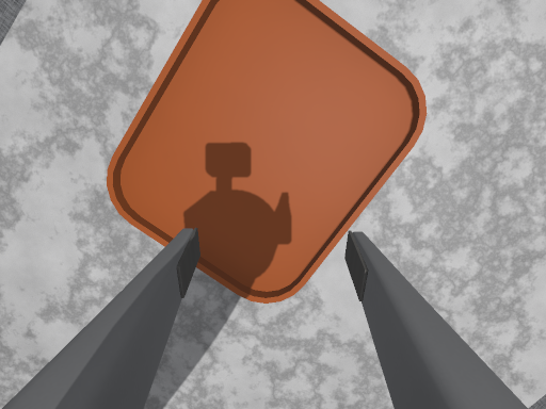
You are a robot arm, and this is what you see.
1. Of the two, point column 221, row 185 and point column 203, row 377, which one is farther back? Reply in plain English.
Point column 203, row 377 is further.
2. How far off is the tray located at column 266, row 141 from whoever took this picture? Reply in plain English.
0.328 m or so.
3. How distant is point column 203, row 377 from the tray located at column 266, row 141? Reply in plain English.
Approximately 0.307 m.
